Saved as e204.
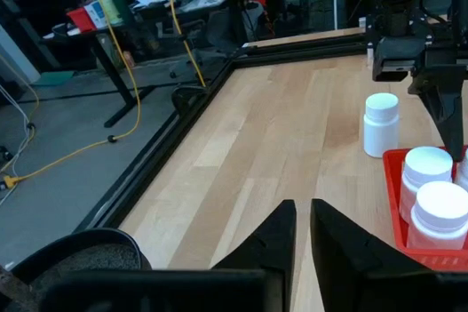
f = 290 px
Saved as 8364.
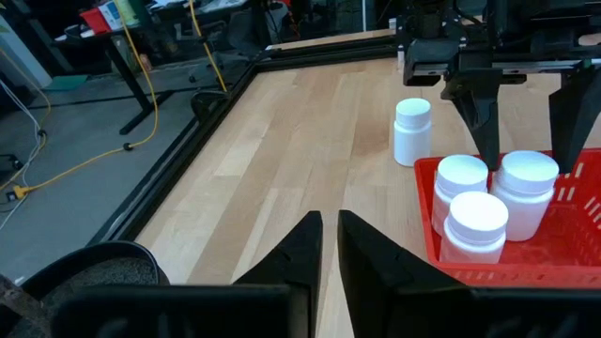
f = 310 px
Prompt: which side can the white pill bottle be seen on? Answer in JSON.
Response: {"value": "right"}

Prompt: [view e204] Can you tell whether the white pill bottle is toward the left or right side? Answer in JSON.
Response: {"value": "right"}

